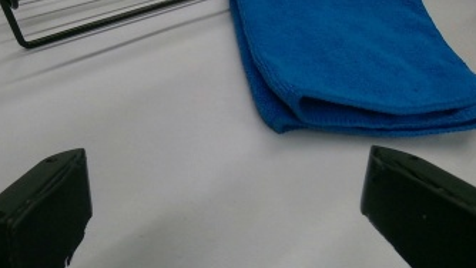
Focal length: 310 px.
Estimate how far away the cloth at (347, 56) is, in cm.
22.6
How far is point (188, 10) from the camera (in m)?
0.244
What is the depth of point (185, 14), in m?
0.240
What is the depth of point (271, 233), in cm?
14.5
